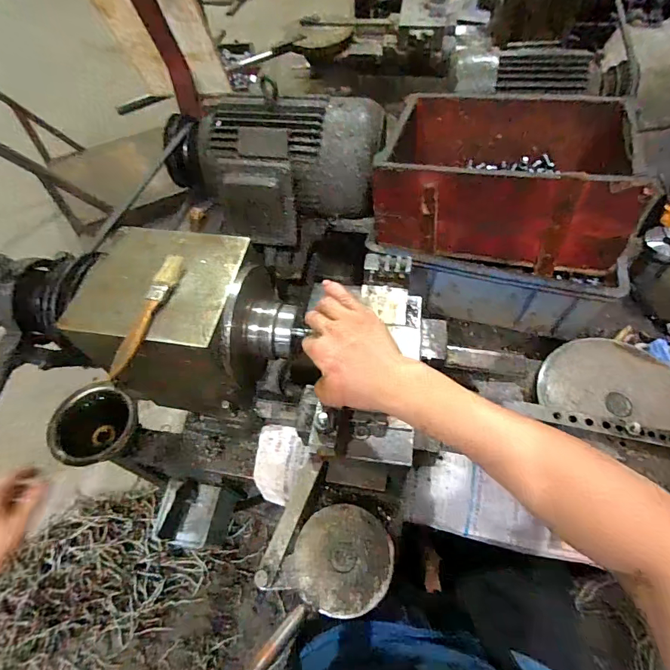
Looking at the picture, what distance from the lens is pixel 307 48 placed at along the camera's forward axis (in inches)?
43.51

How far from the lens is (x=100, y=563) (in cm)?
110.1

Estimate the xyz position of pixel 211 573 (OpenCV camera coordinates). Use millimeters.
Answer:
(-355, 684, 1170)

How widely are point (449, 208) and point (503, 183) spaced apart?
0.078 metres

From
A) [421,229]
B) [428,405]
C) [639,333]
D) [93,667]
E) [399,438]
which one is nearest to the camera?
[428,405]

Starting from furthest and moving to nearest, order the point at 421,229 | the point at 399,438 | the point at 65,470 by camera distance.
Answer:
the point at 65,470
the point at 421,229
the point at 399,438

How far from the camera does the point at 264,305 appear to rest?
0.489 meters

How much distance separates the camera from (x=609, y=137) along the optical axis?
63.8cm

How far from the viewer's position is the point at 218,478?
0.660 metres

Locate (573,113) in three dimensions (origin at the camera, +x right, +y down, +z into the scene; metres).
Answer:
(0.385, -0.357, 0.657)

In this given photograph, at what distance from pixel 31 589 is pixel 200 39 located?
4.618 ft

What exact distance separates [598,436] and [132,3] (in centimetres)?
100.5

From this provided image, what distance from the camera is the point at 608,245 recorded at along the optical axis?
549 mm

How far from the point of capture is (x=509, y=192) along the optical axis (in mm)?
550

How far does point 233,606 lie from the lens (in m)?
1.159

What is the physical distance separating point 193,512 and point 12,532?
0.286 m

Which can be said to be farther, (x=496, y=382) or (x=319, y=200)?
(x=319, y=200)

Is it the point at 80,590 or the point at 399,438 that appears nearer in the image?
the point at 399,438

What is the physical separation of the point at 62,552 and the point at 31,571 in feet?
0.379

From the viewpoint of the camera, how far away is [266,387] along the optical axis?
59.7 centimetres

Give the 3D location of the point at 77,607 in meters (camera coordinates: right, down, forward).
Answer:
(-0.702, 0.743, 1.114)

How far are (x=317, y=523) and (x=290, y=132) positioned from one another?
0.565 metres

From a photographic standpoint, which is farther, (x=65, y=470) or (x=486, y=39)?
(x=65, y=470)
